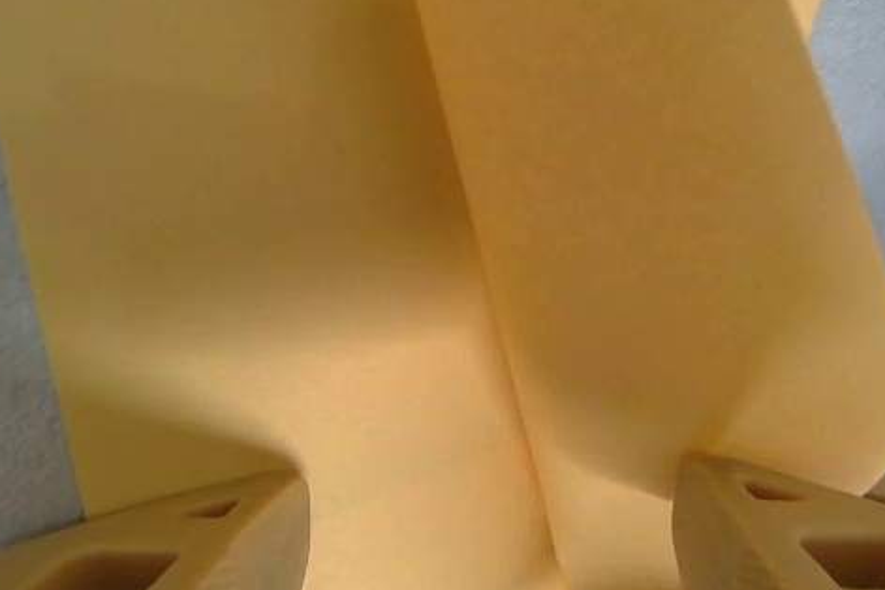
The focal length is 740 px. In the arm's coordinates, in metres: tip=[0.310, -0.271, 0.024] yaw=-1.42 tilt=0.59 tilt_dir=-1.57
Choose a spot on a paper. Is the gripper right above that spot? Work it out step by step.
Paper: pixel (269, 290)
Going straight down, the gripper lands at: (440, 442)
Offset right in the image ≈ -0.018 m
Offset up in the image ≈ 0.032 m
Image right, in the arm's axes = (cos(yaw), sin(yaw)) = (cos(-1.42), sin(-1.42)) = (0.150, -0.989)
Image up, in the arm's axes = (-sin(yaw), cos(yaw)) = (0.989, 0.150)
Move = offset right × image right + offset up × image up = -0.018 × (0.150, -0.989) + 0.032 × (0.989, 0.150) = (0.029, 0.023) m
New position = tip + move = (0.310, -0.271) + (0.029, 0.023) = (0.339, -0.248) m
Length of the move = √(0.029² + 0.023²) = 0.037 m
Lined up (within 0.02 m)? 0.037 ≥ 0.02, so no
